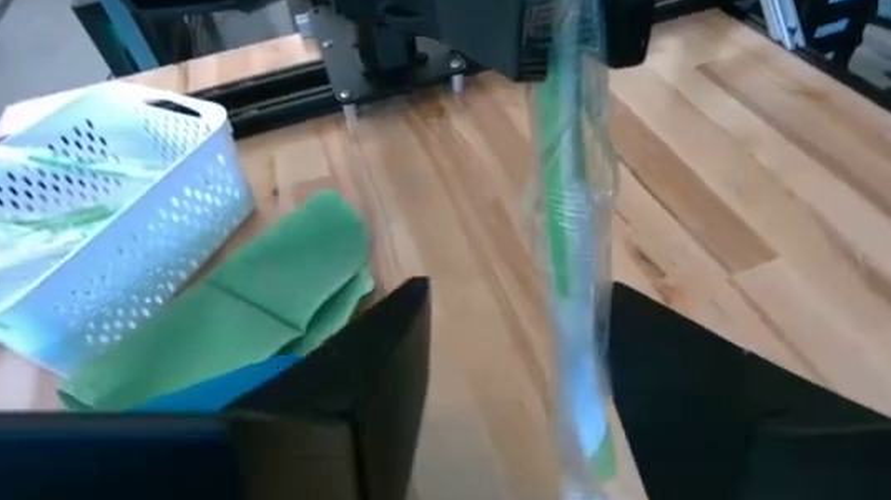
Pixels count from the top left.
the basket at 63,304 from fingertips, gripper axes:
Left: 234 millimeters; down: 88 millimeters; forward: 163 millimeters.
